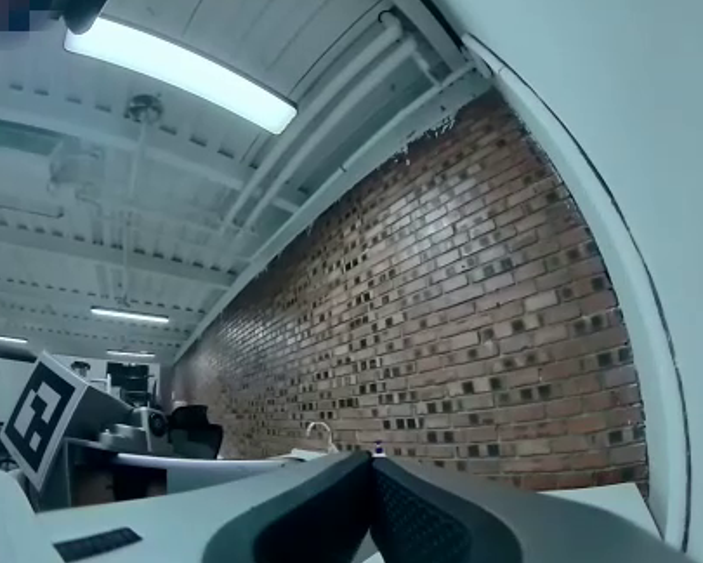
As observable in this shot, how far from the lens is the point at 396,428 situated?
1032mm

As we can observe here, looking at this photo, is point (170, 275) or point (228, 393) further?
point (170, 275)

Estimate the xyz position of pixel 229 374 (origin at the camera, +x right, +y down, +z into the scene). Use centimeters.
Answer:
(-135.2, 97.5, 264.3)

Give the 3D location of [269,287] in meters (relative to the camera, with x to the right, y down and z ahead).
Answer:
(-0.727, 0.044, 2.318)

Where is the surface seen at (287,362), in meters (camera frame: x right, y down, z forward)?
(-0.474, 0.573, 1.820)

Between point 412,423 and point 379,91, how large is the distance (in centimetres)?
200.0

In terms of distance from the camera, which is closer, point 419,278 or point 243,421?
point 419,278

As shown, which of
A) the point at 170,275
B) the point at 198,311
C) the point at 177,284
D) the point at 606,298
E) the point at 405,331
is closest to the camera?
the point at 606,298

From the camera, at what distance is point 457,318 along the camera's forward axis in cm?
98.4

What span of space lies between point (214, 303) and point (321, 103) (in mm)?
3534

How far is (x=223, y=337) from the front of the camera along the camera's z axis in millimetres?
3060

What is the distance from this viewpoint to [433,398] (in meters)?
0.954

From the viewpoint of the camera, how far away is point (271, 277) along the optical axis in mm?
2350

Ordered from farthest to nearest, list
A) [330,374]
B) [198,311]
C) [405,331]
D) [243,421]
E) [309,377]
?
[198,311], [243,421], [309,377], [330,374], [405,331]

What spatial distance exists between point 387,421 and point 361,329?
0.490m

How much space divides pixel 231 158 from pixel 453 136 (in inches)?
62.18

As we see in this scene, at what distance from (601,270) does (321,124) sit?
1.574 m

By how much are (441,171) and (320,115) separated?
93.2 cm

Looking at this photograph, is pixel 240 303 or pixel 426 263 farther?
pixel 240 303

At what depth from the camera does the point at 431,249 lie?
3.840ft

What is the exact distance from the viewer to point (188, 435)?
4.644 ft

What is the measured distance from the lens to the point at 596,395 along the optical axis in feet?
1.792

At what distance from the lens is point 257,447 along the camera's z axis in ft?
6.189
